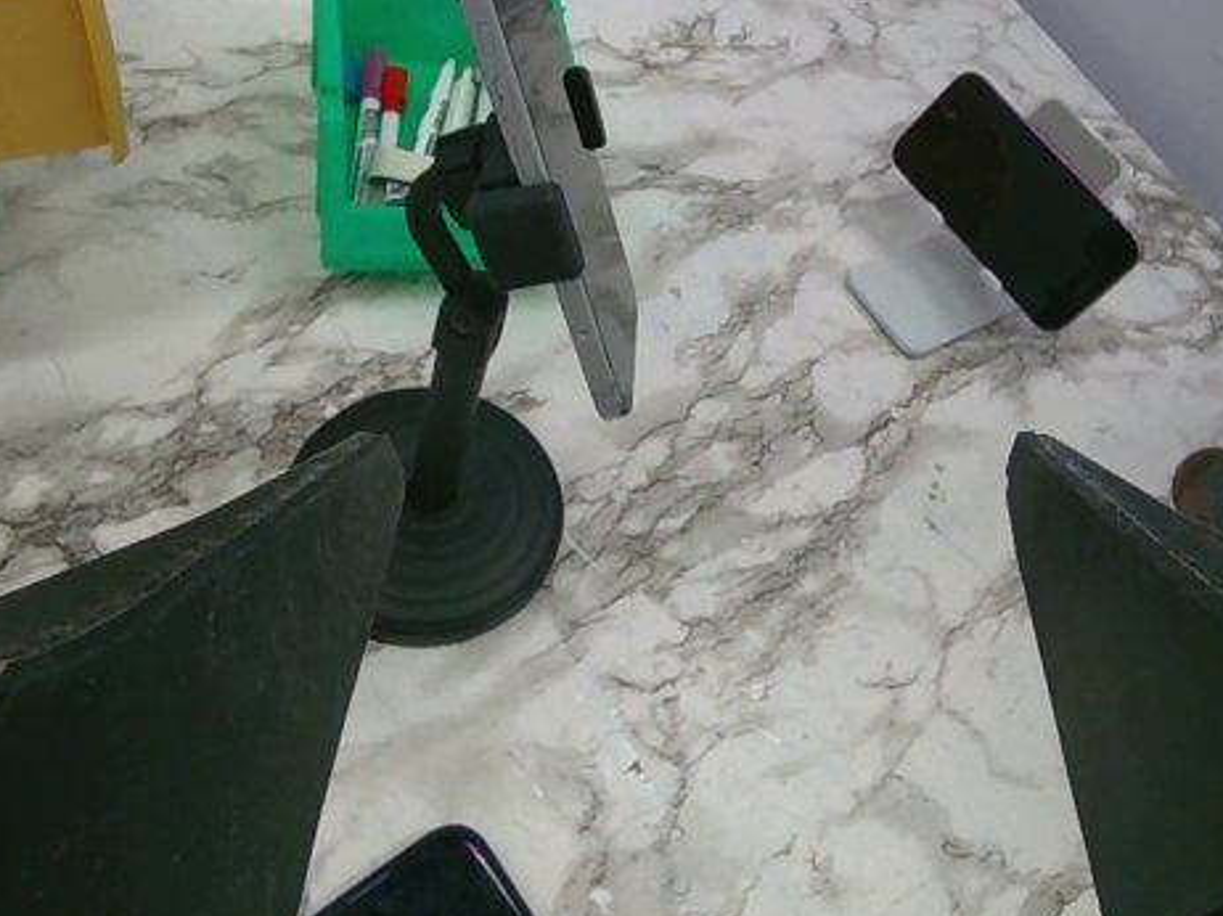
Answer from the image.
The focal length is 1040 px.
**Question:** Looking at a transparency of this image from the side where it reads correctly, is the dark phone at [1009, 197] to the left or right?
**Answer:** right

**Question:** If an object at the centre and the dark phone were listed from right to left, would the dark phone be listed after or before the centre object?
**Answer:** before

